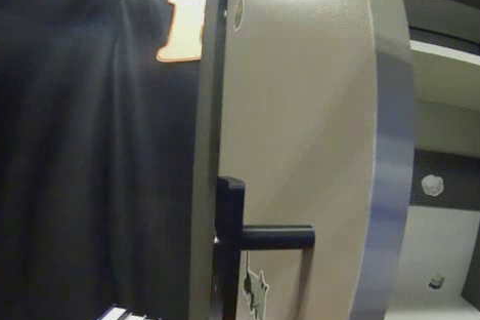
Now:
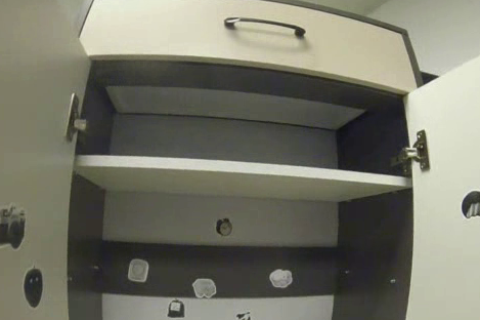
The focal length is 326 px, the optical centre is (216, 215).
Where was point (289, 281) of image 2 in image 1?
[440, 189]
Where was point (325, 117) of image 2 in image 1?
[470, 30]
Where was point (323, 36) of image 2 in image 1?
out of view
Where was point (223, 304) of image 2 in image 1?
hidden
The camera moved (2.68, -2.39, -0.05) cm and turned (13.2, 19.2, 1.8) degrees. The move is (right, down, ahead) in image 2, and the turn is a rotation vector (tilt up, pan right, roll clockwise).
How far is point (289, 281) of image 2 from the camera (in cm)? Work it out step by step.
In image 1: (440, 189)
Lens distortion: too large to triangulate
Depth by eye: about 19.1 cm
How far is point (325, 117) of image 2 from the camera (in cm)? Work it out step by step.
In image 1: (470, 30)
Lens distortion: too large to triangulate
Depth by eye: about 18.1 cm
